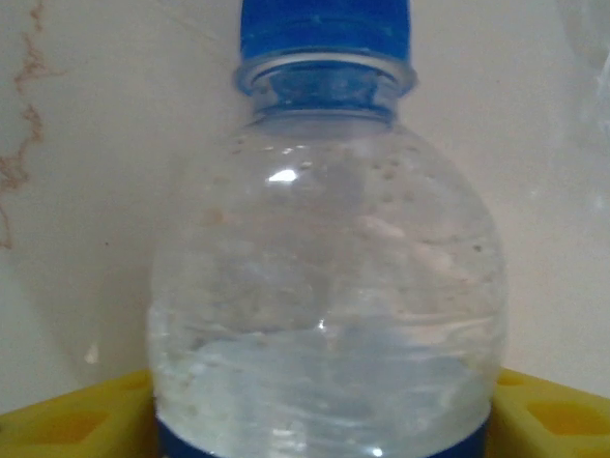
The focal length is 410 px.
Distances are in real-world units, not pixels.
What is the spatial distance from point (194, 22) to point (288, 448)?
0.086 meters

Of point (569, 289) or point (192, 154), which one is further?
point (569, 289)

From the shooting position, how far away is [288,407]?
6.0 cm

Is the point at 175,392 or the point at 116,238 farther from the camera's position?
the point at 116,238

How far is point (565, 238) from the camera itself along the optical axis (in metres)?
0.112

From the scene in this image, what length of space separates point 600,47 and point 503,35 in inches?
1.13

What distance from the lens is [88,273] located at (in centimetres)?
9.2

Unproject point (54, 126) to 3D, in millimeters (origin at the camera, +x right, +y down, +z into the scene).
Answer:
(-54, -22, 88)

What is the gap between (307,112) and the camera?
0.281ft

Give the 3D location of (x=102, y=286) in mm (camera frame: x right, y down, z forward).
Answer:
(-46, 13, 93)

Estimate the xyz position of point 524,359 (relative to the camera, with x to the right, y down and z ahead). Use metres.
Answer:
(0.062, 0.037, 0.113)

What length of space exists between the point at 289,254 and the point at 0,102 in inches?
2.77

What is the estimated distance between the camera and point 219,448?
0.060 metres

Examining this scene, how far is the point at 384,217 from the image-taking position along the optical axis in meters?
0.074

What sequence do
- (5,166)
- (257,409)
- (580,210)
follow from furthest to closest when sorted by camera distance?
(580,210)
(5,166)
(257,409)

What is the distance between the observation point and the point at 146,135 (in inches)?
3.58

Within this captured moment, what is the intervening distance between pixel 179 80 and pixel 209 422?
0.230 ft

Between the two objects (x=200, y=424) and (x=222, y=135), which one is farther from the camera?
(x=222, y=135)

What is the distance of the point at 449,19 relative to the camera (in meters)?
0.099

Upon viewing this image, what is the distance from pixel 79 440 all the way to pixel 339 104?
0.248 ft

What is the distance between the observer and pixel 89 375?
0.310 ft

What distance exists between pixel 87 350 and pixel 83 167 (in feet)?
0.137

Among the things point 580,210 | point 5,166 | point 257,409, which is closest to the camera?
point 257,409
